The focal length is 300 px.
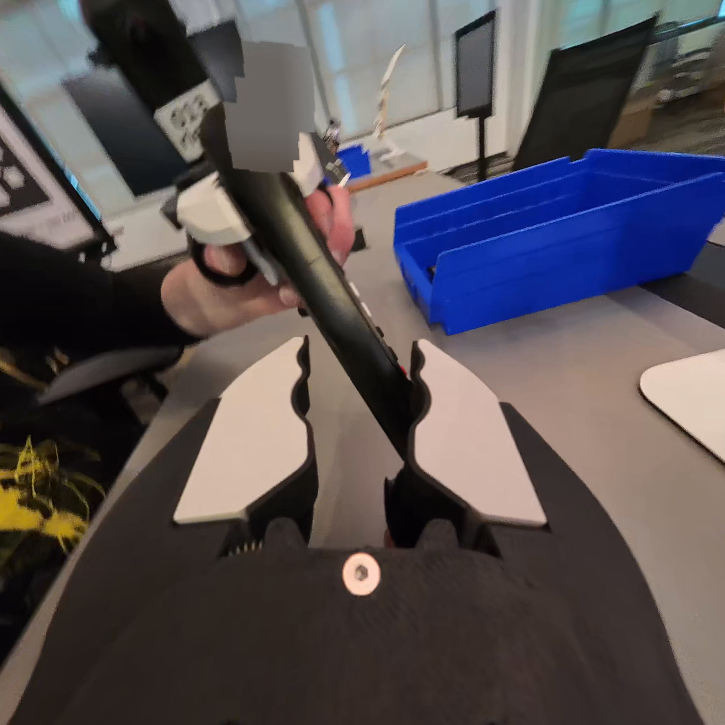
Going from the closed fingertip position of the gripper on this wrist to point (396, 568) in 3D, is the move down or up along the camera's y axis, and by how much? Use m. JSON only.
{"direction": "down", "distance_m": 0.043}

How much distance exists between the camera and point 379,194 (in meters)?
1.410

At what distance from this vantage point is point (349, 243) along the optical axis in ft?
0.625

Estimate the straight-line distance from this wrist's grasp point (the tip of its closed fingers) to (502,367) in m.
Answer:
0.198

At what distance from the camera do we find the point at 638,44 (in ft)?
2.590

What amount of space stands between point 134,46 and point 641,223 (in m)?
0.397

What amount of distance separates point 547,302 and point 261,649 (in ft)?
1.233

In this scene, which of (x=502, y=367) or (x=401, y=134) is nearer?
(x=502, y=367)

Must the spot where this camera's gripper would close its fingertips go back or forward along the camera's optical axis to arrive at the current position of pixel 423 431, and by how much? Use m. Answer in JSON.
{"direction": "back", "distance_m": 0.063}

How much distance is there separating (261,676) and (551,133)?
1516mm

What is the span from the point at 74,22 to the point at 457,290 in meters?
5.494

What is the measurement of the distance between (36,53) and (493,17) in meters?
5.119

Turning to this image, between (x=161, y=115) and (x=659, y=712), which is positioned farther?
(x=161, y=115)

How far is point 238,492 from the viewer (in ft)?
0.215

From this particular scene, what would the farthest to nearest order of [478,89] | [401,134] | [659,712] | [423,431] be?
[401,134], [478,89], [423,431], [659,712]

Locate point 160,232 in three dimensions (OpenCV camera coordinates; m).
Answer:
(-2.952, -1.893, 4.440)

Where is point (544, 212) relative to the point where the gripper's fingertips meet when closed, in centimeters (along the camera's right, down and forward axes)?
(27.1, -21.4, 30.9)

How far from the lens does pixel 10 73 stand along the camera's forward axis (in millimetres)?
3447

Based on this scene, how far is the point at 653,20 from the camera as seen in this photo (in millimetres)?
743

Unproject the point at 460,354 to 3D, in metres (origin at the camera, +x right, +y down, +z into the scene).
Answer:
(0.102, -0.008, 0.317)

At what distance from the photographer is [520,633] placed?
0.143 feet

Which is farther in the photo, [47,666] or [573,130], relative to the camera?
[573,130]

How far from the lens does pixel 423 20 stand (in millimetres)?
3695

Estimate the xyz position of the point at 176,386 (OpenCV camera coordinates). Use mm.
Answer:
(-252, 32, 412)

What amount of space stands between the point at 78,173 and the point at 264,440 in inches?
234.55

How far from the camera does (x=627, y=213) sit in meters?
0.269

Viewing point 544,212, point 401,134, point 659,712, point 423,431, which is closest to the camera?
point 659,712
